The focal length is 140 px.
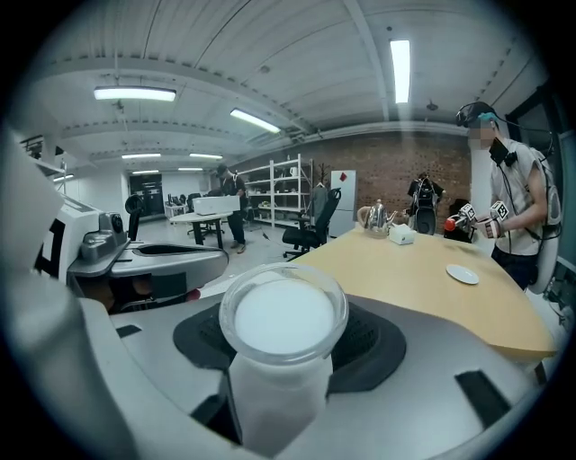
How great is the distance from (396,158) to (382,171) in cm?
42.7

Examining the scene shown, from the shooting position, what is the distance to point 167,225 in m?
4.516

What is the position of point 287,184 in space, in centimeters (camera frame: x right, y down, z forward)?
(-0.6, -125.1, 394.1)

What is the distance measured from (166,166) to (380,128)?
769.3cm

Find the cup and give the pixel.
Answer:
(281, 322)

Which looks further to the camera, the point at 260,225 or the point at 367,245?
the point at 260,225

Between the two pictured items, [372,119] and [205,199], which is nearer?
[205,199]

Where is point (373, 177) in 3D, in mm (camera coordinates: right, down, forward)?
(1920, -1112, 2685)

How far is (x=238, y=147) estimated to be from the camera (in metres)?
4.523

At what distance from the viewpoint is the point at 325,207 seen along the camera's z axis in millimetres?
1794

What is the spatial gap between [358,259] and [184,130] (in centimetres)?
429.7

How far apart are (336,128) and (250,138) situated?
8.282 feet

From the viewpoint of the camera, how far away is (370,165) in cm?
267.1

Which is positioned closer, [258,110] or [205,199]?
[205,199]

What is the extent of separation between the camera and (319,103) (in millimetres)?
2103

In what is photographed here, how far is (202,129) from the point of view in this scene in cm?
279.0

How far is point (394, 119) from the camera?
202.8 cm

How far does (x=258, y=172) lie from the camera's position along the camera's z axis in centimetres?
443.8
